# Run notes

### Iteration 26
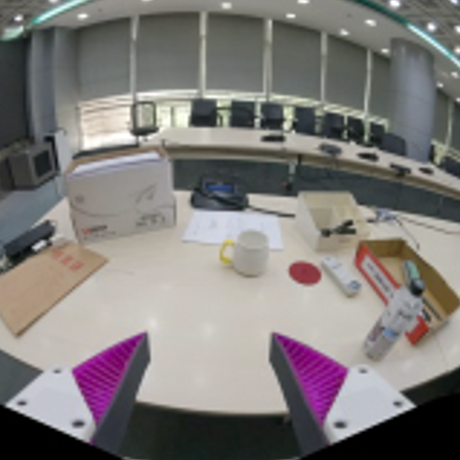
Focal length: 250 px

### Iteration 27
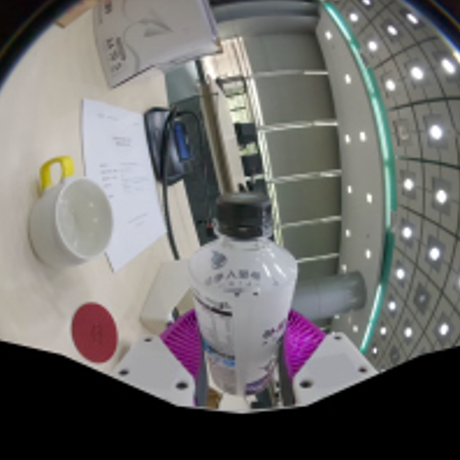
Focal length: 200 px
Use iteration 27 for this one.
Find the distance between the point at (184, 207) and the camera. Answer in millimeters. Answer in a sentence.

Measured from the camera, the point at (184, 207) is 605 millimetres away.

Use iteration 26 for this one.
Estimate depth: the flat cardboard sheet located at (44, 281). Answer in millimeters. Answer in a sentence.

The camera is separated from the flat cardboard sheet located at (44, 281) by 519 millimetres.


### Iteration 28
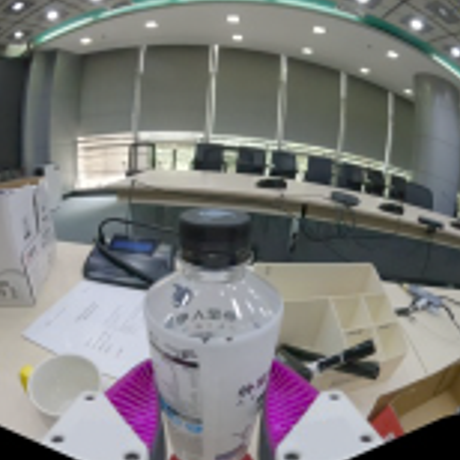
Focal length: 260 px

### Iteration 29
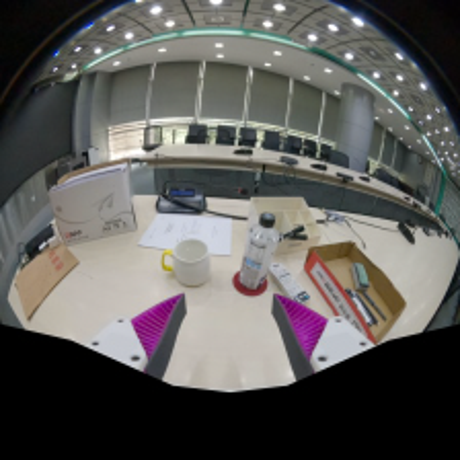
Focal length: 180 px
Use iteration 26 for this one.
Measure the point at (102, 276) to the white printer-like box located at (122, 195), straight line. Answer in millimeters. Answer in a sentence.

The segment joining the point at (102, 276) and the white printer-like box located at (122, 195) has a length of 237 millimetres.

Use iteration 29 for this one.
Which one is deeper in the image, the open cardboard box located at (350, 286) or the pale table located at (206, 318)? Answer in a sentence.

When the pale table located at (206, 318) and the open cardboard box located at (350, 286) are compared by camera distance, the farther is the open cardboard box.

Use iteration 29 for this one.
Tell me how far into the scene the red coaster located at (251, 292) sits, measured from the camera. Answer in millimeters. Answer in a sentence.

The camera is separated from the red coaster located at (251, 292) by 415 millimetres.

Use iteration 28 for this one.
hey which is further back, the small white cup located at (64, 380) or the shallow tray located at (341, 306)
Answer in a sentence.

Between the small white cup located at (64, 380) and the shallow tray located at (341, 306), the object deeper in the scene is the shallow tray.

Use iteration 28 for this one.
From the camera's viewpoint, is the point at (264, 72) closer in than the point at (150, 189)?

No

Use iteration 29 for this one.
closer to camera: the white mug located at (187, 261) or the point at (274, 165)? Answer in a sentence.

Between the white mug located at (187, 261) and the point at (274, 165), the one that comes first in depth is the white mug located at (187, 261).

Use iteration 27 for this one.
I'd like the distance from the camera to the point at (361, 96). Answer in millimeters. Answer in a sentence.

Along the camera's viewing axis, the point at (361, 96) is 2398 millimetres out.

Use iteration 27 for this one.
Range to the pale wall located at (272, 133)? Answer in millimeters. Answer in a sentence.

The distance from the camera to the pale wall located at (272, 133) is 4402 millimetres.

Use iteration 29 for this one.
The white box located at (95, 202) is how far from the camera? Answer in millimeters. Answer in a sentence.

From the lens, the white box located at (95, 202) is about 439 millimetres away.

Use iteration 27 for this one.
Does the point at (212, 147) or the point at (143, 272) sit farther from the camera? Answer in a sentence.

Of the two, the point at (212, 147) and the point at (143, 272), the farther is the point at (212, 147).

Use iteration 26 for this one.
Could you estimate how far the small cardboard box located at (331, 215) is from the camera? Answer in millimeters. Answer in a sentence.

The small cardboard box located at (331, 215) appears at a camera distance of 791 millimetres.

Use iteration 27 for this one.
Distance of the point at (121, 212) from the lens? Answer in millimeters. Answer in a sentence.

The range from the camera to the point at (121, 212) is 322 millimetres.

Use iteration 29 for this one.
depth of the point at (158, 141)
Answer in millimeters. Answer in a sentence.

Measured from the camera, the point at (158, 141) is 4047 millimetres away.

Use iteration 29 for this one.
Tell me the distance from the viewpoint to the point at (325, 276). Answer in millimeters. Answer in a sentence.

The image puts the point at (325, 276) at a depth of 414 millimetres.

